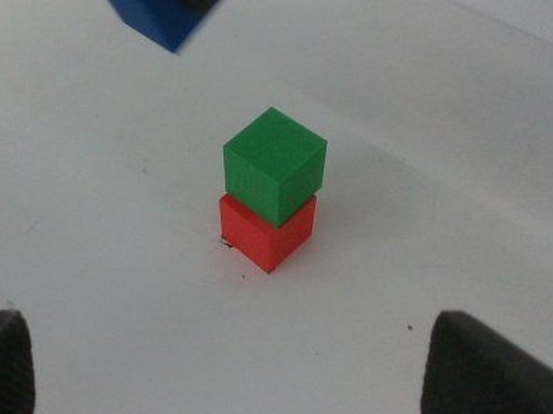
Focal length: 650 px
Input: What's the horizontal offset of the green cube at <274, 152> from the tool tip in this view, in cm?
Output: right 4.6 centimeters
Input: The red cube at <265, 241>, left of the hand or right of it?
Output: right
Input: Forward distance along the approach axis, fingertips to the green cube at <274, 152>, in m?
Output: roughly 0.297 meters
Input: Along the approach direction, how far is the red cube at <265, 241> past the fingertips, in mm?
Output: roughly 313 millimeters
